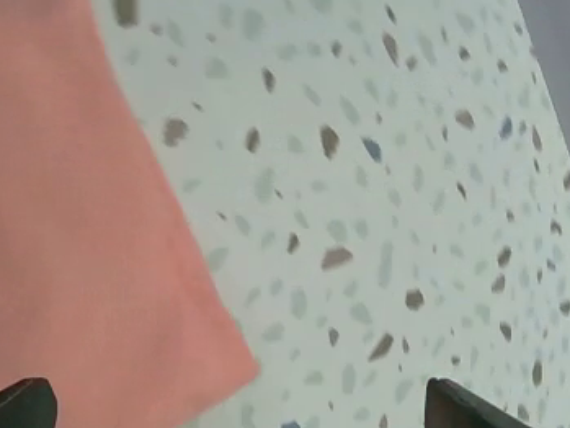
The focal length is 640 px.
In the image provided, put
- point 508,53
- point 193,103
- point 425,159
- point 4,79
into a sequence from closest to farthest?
point 4,79 < point 193,103 < point 425,159 < point 508,53

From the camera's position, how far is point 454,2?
493 millimetres

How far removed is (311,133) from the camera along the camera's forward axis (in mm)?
400

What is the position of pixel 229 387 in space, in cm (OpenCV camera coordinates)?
(-3.0, 9.5, 33.8)

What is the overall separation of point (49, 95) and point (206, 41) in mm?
106

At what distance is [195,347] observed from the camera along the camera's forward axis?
322mm

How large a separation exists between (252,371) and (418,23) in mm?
274

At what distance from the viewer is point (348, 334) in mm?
410

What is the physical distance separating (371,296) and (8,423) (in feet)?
1.076

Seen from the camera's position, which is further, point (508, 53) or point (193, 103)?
point (508, 53)

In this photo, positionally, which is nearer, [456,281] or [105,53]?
[105,53]

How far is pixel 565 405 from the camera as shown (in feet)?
1.865

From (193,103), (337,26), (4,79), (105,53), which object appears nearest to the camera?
(4,79)

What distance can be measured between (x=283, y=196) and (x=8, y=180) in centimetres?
16.5

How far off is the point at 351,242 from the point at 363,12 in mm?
151

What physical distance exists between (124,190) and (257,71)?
0.395 ft

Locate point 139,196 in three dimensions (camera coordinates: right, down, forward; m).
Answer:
(-0.070, -0.008, 0.306)

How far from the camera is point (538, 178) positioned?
552 mm

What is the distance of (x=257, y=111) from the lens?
0.376 m

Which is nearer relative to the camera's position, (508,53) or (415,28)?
(415,28)

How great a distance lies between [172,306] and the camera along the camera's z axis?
1.030 ft

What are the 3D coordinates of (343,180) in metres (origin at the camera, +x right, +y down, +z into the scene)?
(0.037, -0.021, 0.415)

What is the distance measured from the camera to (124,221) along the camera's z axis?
0.298 meters
